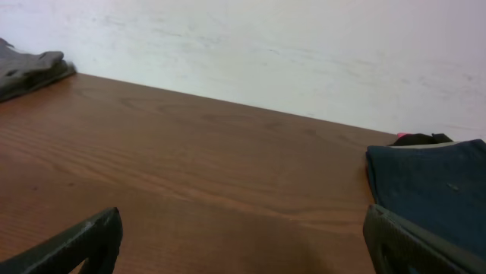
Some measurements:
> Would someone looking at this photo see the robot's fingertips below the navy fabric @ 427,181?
Yes.
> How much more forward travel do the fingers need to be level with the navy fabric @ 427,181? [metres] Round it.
0.27 metres.
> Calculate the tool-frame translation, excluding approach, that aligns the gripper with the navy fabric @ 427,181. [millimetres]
310 millimetres to the right, then 166 millimetres down.
